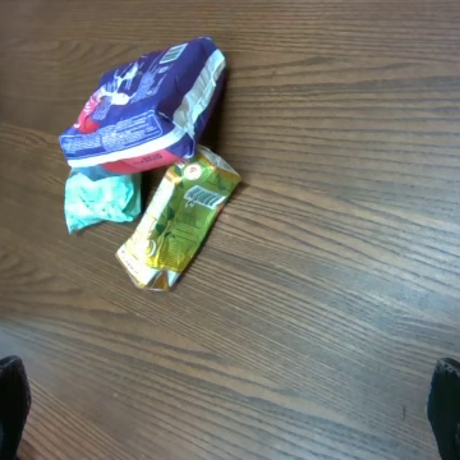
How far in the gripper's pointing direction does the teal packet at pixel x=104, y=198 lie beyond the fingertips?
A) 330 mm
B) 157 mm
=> A)
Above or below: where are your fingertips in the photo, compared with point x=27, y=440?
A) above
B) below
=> A)
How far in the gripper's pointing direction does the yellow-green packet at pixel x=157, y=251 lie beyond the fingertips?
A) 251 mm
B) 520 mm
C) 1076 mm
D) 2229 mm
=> A)
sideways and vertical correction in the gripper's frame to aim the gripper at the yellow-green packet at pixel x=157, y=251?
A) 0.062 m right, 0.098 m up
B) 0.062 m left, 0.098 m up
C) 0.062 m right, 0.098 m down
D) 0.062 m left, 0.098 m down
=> D)
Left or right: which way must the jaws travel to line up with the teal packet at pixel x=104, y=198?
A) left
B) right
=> A)
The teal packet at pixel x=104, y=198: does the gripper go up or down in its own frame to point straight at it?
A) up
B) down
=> B)
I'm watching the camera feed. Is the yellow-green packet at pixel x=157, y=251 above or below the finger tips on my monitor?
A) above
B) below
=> A)
